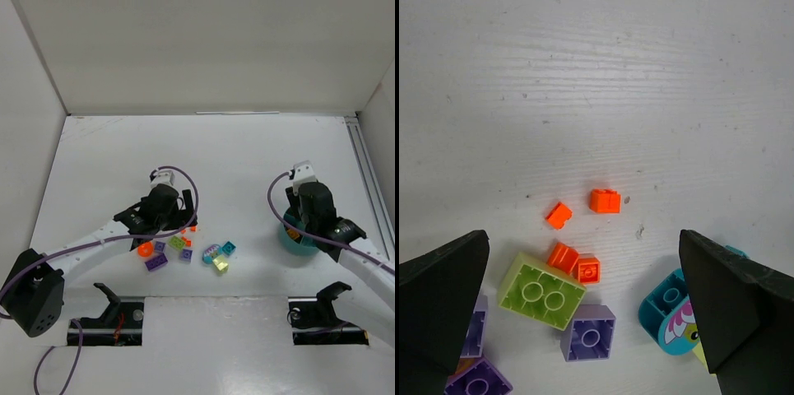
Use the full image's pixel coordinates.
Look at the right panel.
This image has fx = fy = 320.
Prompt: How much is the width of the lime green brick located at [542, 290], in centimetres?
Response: Just about 3.4 centimetres.

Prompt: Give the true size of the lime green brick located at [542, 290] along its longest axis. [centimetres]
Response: I'd guess 5.1 centimetres.

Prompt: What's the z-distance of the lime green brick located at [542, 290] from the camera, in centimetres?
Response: Depth: 20.1 centimetres.

